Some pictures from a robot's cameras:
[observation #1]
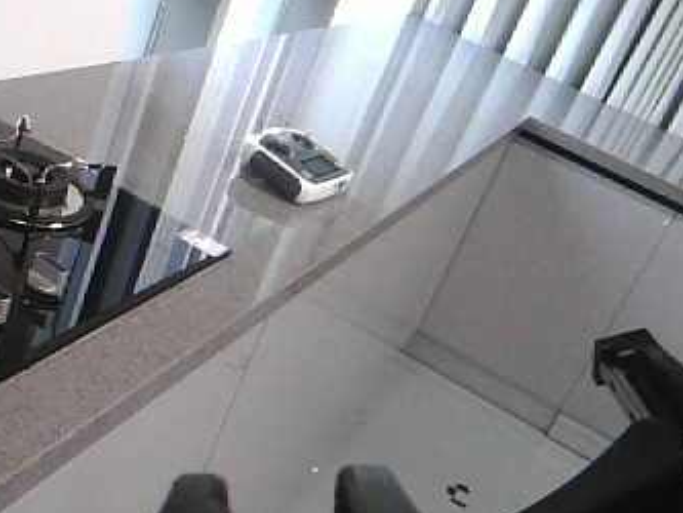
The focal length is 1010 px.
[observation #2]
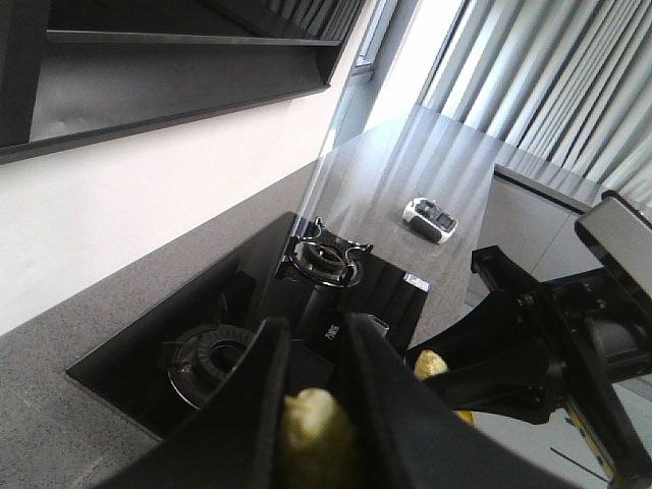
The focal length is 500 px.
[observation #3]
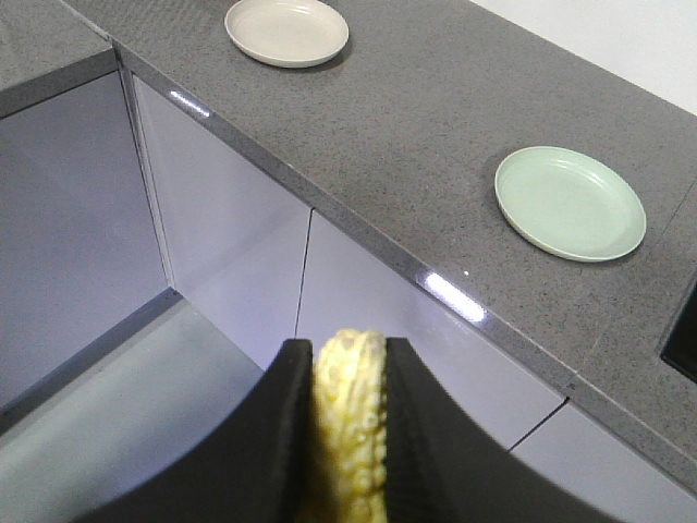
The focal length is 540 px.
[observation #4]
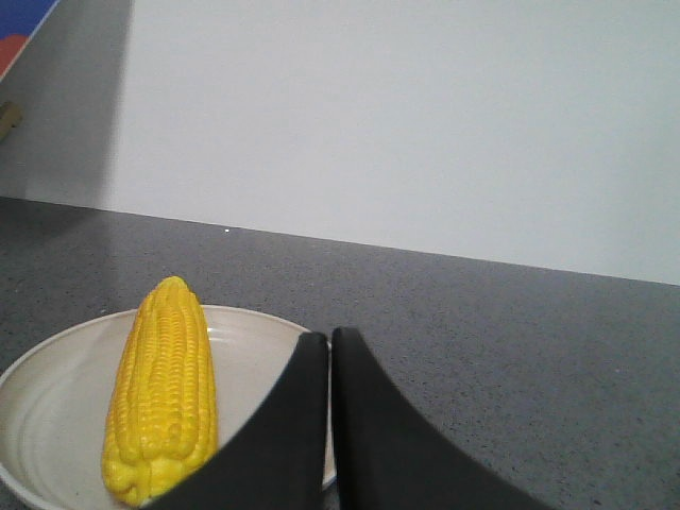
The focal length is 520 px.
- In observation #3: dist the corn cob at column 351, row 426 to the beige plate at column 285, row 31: 0.87 m
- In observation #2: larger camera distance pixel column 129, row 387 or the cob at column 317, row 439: pixel column 129, row 387
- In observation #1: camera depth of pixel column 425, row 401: 3.00 m
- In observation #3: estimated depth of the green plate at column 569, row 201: 0.73 m
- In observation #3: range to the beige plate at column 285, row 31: 0.87 m
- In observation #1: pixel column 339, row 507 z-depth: 0.11 m
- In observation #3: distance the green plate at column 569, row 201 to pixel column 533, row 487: 0.72 m
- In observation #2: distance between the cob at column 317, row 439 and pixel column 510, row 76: 3.47 m
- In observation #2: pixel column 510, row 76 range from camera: 3.19 m
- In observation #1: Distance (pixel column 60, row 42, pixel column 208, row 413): 0.73 m
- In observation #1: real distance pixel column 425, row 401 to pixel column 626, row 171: 0.86 m
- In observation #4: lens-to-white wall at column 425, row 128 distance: 0.63 m
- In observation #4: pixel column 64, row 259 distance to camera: 0.51 m
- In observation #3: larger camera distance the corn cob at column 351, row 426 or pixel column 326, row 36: pixel column 326, row 36
